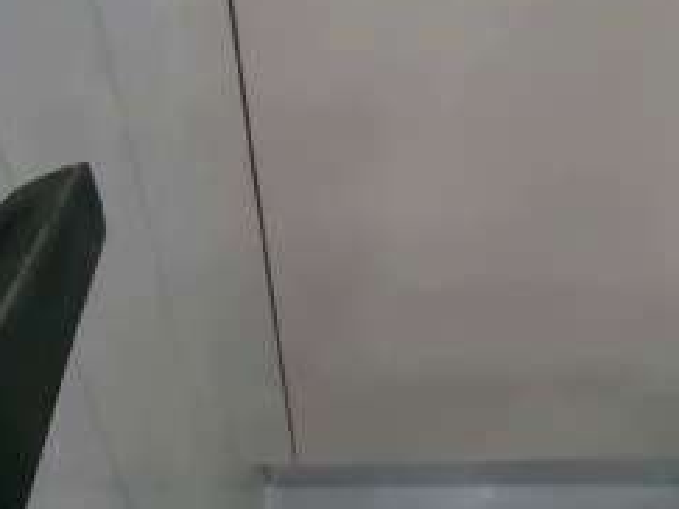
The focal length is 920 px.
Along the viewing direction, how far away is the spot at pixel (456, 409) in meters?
0.656 m.
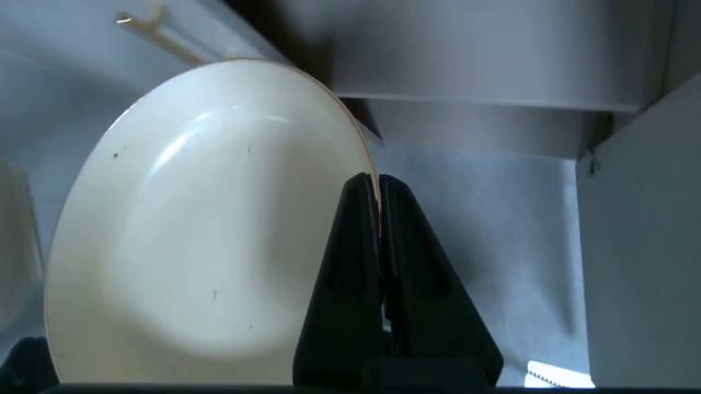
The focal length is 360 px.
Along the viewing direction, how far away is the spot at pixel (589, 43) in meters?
0.414 m.
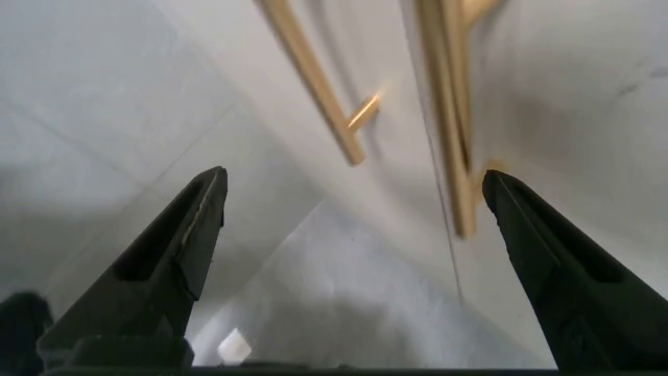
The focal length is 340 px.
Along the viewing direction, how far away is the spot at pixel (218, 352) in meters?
0.861 m.
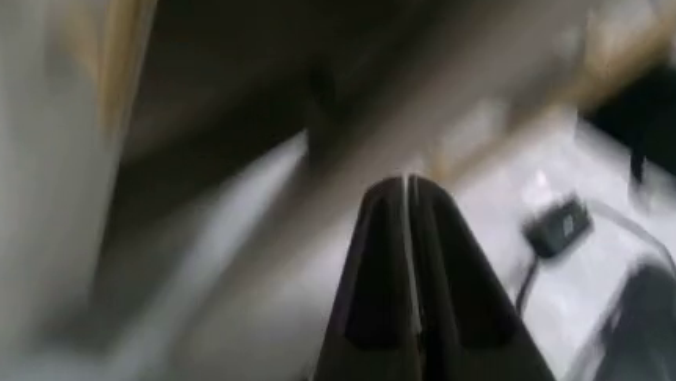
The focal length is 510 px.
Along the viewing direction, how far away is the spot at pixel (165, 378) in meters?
0.661 m.
